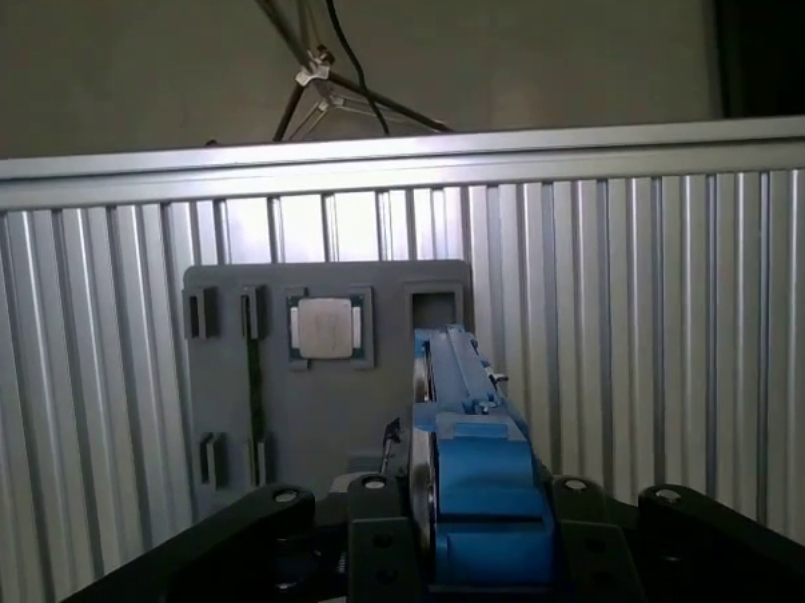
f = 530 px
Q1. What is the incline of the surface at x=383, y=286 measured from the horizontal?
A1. 5 deg

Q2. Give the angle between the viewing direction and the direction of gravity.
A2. 6 deg

